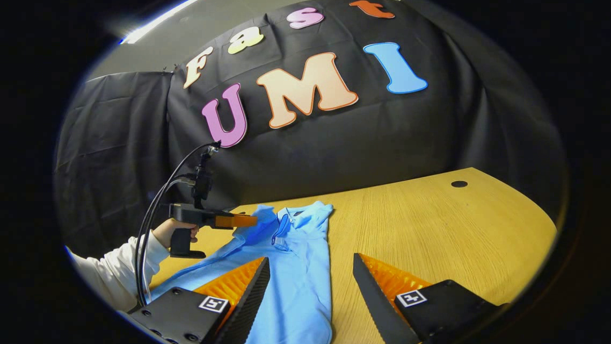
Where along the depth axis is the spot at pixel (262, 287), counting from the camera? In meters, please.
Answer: 0.100m.
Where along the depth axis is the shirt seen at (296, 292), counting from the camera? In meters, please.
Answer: 0.198m.
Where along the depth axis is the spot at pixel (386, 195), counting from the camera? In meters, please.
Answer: 0.485m.
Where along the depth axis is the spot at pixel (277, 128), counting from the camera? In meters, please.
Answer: 0.669m.
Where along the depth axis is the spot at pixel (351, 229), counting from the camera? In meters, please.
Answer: 0.355m.
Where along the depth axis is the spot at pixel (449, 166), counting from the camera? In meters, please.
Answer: 0.494m.
